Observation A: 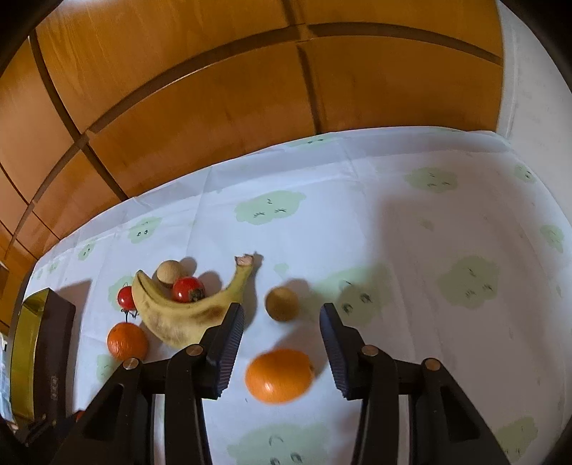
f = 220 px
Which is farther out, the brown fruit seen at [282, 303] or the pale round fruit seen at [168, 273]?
The pale round fruit.
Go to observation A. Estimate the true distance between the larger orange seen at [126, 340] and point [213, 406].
About 87 millimetres.
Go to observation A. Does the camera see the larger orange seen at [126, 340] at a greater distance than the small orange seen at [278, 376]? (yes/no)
Yes.
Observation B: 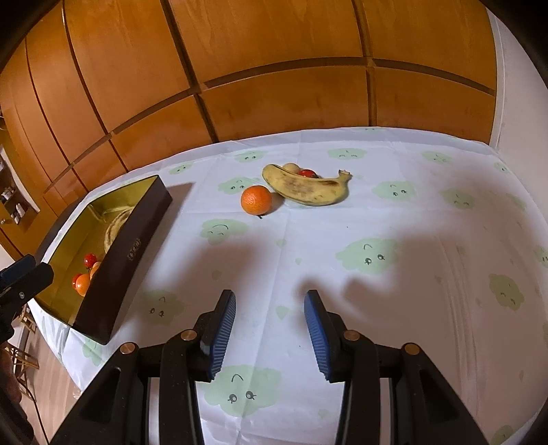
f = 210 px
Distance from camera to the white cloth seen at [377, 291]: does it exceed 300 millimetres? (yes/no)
No.
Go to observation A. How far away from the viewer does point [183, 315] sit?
About 138 millimetres.
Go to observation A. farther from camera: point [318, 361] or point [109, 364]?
Point [109, 364].
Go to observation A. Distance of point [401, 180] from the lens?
About 198 millimetres.
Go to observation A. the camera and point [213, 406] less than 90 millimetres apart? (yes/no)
No.
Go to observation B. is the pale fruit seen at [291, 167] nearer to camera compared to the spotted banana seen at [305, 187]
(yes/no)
No.
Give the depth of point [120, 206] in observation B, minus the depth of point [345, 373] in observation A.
311 millimetres.
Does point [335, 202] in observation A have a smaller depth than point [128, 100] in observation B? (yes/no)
Yes.
